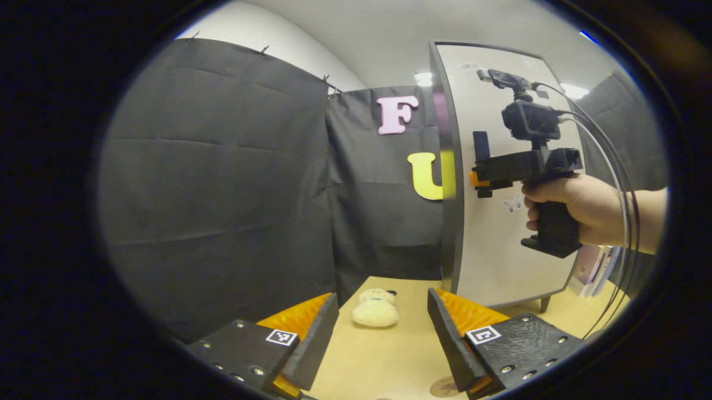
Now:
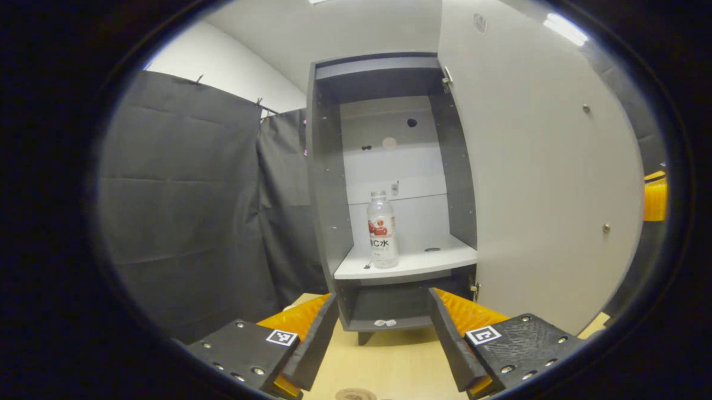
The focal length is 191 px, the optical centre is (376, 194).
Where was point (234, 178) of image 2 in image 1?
[304, 151]
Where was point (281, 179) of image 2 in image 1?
[353, 155]
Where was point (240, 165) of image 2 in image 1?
[310, 138]
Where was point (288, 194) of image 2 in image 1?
[361, 170]
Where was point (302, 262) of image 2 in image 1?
[367, 241]
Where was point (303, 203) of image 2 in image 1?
[376, 180]
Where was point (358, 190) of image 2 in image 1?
hidden
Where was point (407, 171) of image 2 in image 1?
hidden
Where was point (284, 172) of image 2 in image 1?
[357, 149]
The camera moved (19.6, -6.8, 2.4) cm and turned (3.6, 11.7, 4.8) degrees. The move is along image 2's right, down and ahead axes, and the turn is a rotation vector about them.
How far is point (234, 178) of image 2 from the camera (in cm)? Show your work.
Same point in image 1: (304, 151)
Lens distortion: too large to triangulate
Estimated depth: about 85.7 cm
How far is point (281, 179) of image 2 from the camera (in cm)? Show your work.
Same point in image 1: (353, 155)
Lens distortion: too large to triangulate
Estimated depth: about 104.6 cm
